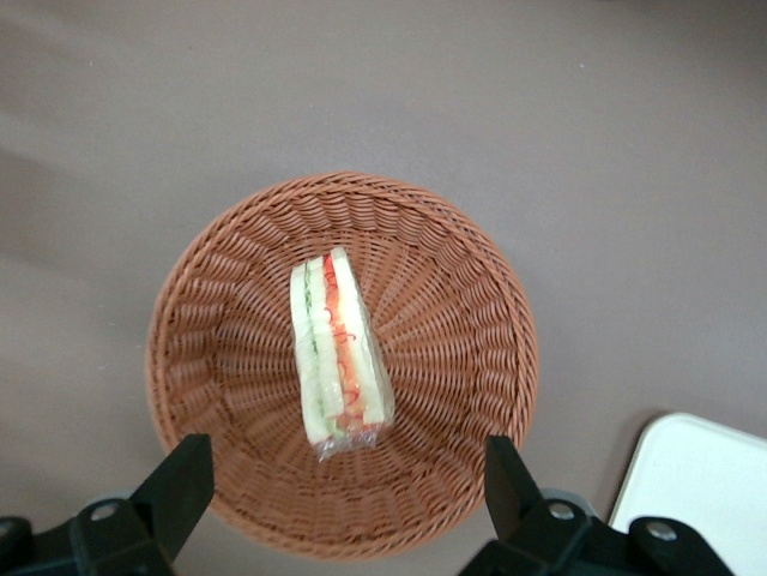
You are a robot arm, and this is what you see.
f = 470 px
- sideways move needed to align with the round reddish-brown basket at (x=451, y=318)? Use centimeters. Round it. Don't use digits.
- Seven centimetres to the right
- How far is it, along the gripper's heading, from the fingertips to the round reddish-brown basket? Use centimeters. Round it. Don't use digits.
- Twenty-three centimetres
